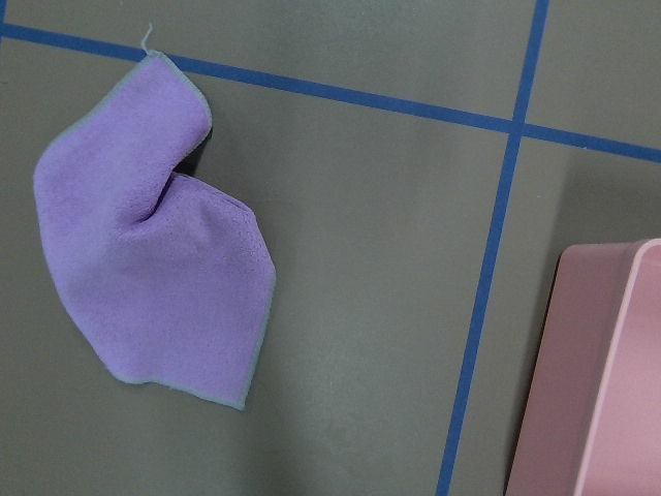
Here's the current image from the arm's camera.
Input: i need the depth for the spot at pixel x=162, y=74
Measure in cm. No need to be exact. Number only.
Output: 36
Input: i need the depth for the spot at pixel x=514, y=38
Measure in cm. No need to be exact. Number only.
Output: 37
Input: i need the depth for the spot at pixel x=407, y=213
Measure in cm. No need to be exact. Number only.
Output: 37
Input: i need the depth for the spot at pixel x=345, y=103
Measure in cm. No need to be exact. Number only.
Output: 37
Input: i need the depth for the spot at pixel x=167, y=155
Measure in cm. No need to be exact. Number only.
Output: 32
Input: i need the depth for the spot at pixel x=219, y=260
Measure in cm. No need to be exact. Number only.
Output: 36
